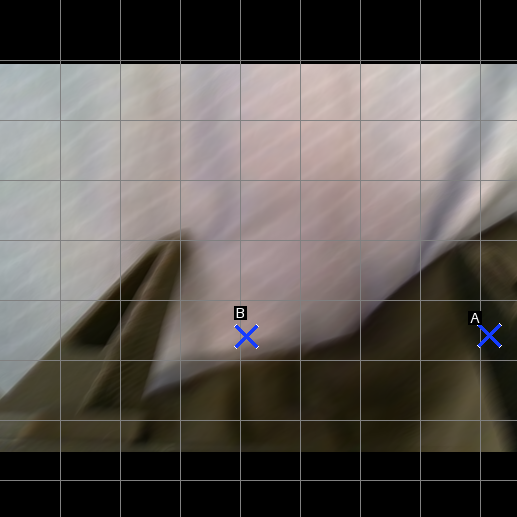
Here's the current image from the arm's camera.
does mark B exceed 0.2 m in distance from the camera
no
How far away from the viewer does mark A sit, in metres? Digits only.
0.068
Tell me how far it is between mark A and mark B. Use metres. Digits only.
0.075
